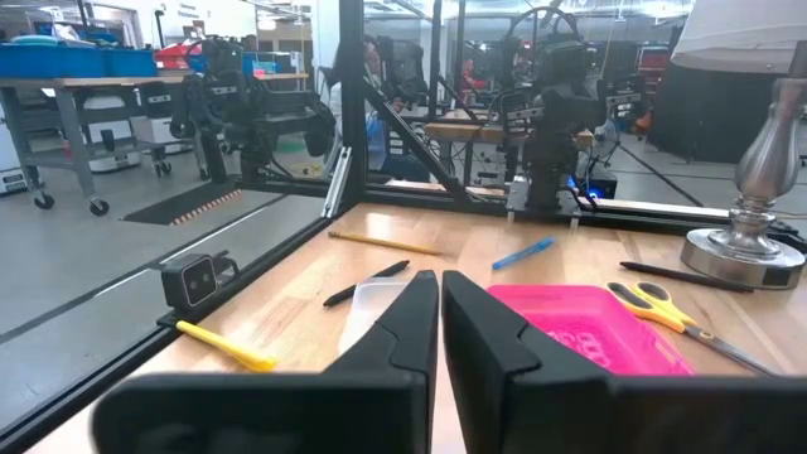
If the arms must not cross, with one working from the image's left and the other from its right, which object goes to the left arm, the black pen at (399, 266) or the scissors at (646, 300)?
The black pen.

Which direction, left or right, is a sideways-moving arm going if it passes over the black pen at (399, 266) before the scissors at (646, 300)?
Right.

